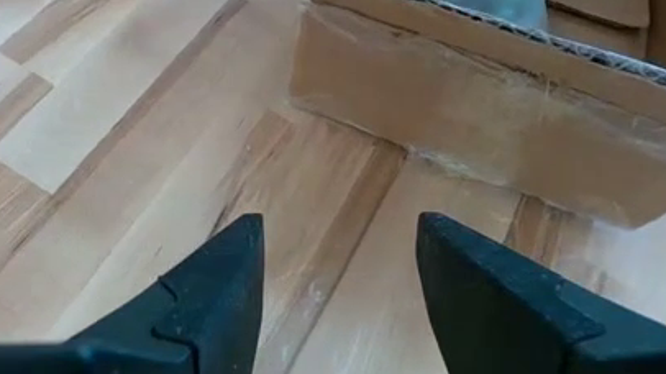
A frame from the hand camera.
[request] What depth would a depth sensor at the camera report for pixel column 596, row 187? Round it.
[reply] 0.29 m
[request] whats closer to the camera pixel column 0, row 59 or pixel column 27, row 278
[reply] pixel column 27, row 278
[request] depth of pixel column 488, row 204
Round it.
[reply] 0.31 m
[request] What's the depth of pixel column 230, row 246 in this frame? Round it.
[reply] 0.09 m
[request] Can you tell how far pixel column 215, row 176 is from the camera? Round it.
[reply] 0.29 m
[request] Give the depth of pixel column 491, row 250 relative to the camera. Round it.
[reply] 0.09 m
